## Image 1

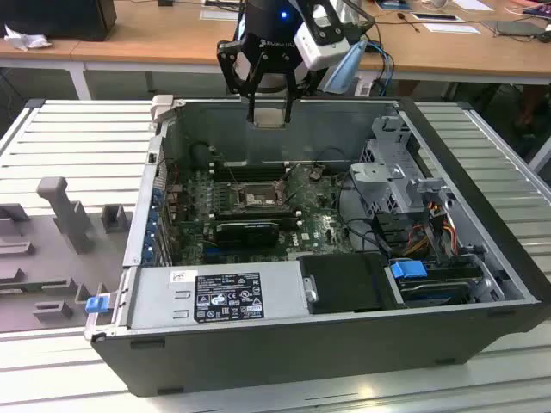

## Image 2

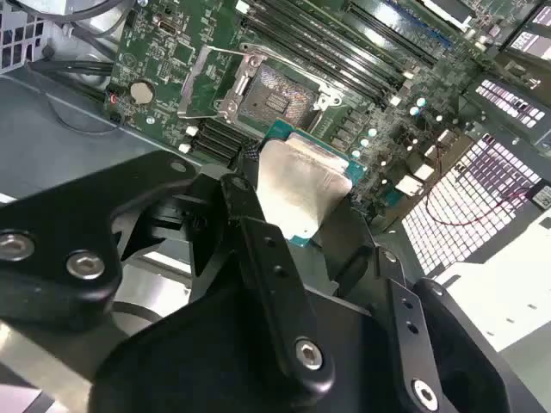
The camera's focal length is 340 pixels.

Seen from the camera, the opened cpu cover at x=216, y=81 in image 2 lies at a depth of 30.6 cm.
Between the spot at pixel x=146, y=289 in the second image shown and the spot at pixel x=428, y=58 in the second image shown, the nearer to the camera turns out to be the spot at pixel x=428, y=58 in the second image shown.
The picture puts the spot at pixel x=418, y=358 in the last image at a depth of 7.5 cm.
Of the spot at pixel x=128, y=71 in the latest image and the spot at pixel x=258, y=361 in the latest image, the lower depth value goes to the spot at pixel x=258, y=361 in the latest image.
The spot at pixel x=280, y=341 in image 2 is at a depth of 6.1 cm.
